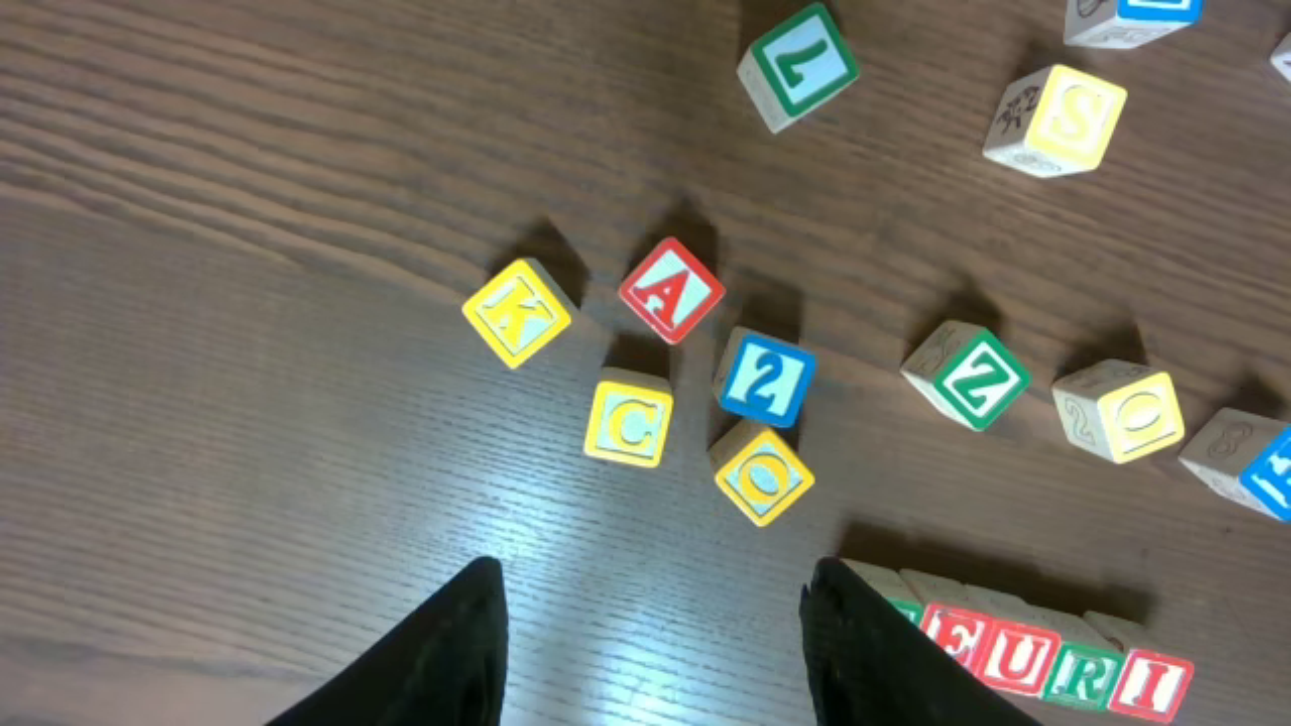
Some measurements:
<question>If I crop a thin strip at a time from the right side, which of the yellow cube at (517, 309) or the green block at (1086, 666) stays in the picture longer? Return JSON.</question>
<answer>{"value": "the yellow cube"}</answer>
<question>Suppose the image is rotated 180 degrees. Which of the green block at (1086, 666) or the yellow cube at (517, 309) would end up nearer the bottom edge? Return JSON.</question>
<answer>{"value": "the yellow cube"}</answer>
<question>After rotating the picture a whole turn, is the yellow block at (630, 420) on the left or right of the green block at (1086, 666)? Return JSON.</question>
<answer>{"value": "left"}</answer>
